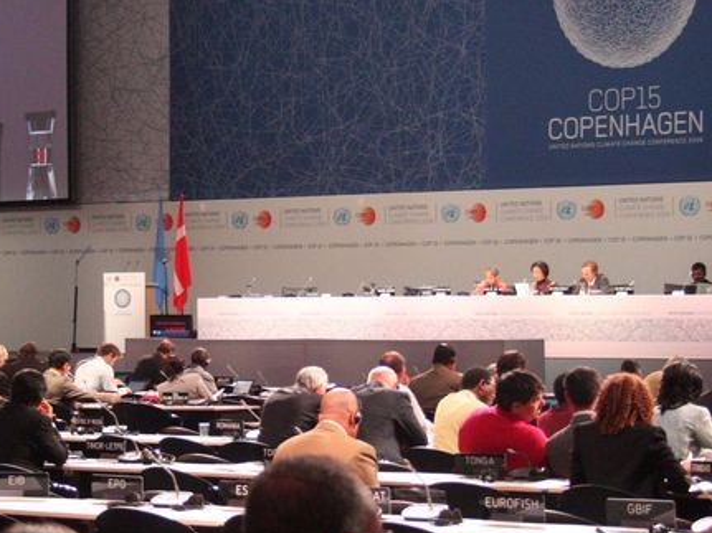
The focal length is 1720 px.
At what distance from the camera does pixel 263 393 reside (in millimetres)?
15961

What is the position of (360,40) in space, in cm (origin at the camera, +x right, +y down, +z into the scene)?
(6, -274, 2076)

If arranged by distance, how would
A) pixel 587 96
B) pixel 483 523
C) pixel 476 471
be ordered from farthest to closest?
pixel 587 96, pixel 476 471, pixel 483 523

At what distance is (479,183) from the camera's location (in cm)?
2003

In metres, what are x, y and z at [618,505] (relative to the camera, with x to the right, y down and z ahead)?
(0.96, 0.87, 6.29)

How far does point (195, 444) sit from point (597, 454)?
11.1ft

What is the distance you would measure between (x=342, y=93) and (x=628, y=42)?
3.61 m

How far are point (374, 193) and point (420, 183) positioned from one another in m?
0.60

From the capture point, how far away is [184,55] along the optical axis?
21.9m

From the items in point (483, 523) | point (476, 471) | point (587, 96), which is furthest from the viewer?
point (587, 96)

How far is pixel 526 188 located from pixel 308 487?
1742 cm

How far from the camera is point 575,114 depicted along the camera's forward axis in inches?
768

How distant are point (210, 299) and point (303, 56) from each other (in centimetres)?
389

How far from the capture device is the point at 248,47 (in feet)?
70.5

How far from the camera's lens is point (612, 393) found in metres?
7.28

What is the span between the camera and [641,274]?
62.3ft

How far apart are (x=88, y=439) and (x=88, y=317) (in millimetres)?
11609

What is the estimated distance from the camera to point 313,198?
21.0 meters

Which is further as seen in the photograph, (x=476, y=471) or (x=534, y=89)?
(x=534, y=89)

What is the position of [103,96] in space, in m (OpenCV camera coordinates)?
(-3.31, -2.23, 22.37)

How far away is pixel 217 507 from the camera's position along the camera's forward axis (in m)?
7.13

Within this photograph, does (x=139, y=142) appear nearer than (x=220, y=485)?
No

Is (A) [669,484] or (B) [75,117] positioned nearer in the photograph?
(A) [669,484]
